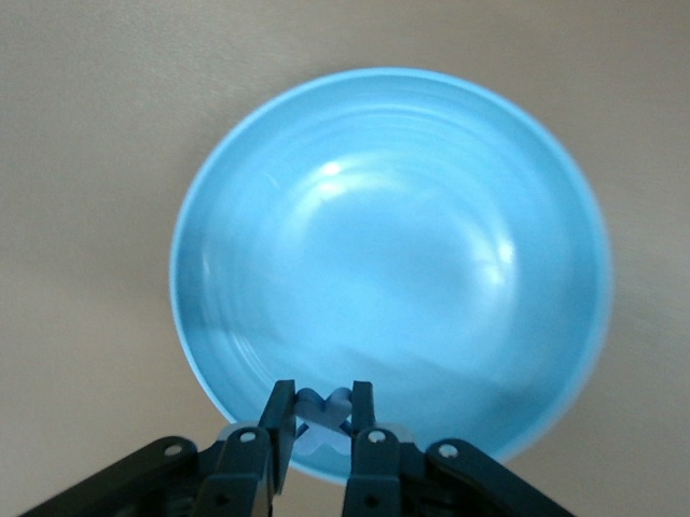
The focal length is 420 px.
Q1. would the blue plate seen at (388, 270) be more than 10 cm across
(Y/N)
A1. Y.

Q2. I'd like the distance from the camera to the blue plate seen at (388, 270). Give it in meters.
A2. The depth is 0.211 m.

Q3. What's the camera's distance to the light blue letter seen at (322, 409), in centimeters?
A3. I'd estimate 15.1 cm.

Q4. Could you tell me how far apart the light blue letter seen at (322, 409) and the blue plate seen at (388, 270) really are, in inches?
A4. Just about 3.3 in.

